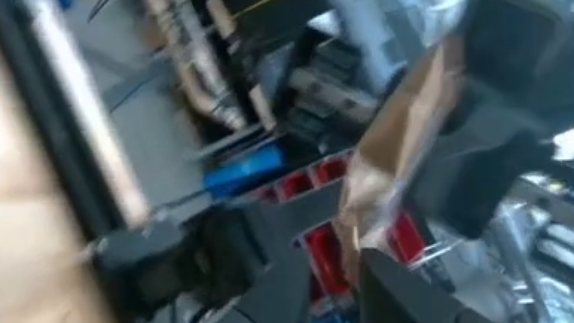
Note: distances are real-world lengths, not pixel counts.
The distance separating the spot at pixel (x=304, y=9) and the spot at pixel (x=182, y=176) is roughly 205.1 cm.
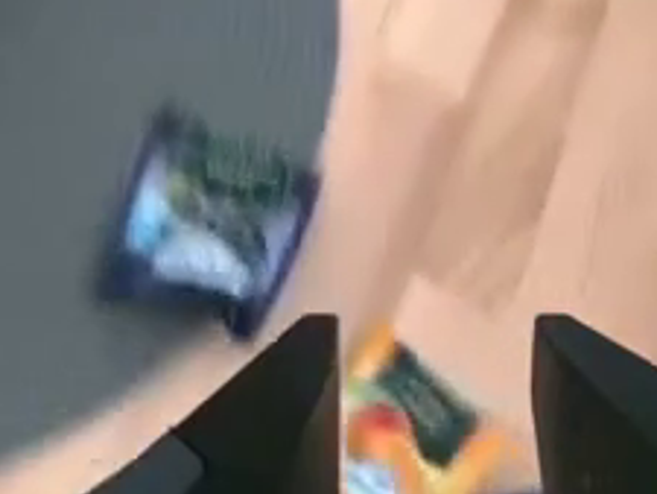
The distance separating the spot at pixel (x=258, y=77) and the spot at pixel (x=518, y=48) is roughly 13.0 cm.
